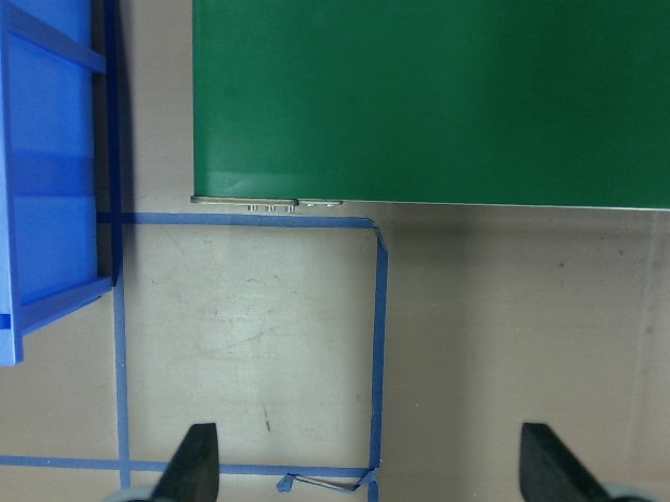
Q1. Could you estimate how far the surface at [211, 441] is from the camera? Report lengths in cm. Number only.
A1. 13.7

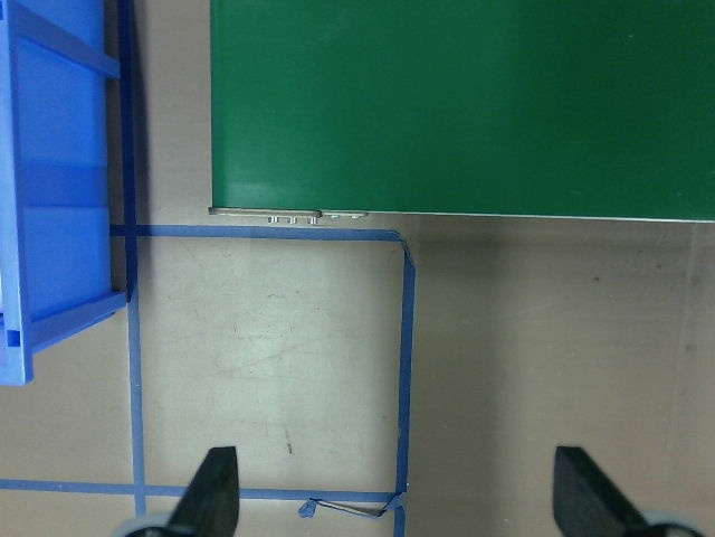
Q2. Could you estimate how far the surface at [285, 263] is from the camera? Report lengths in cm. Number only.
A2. 44.6

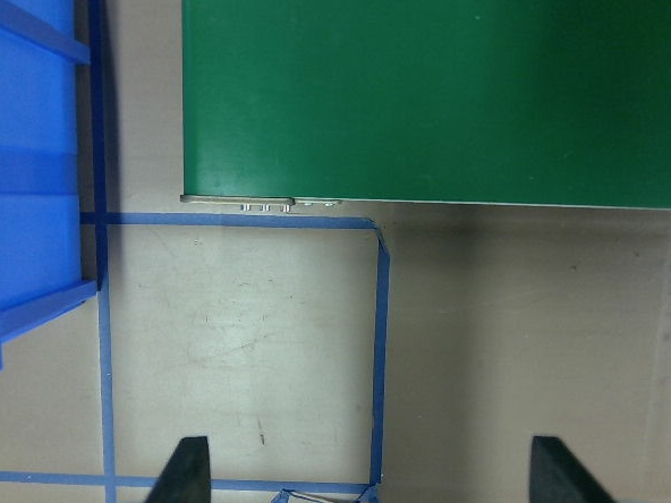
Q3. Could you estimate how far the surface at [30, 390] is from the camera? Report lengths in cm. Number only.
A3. 46.3

